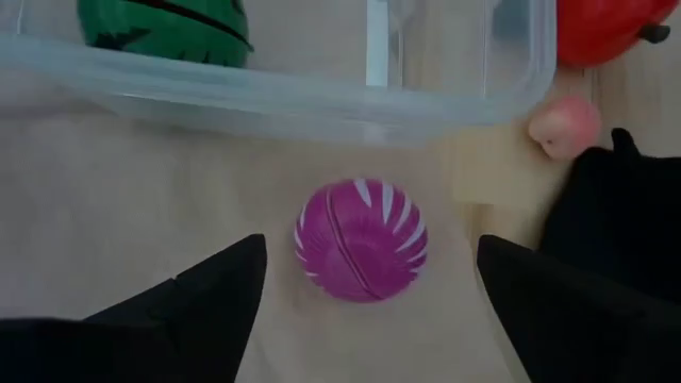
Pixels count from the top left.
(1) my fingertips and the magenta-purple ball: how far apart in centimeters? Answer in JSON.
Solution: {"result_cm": 2.5}
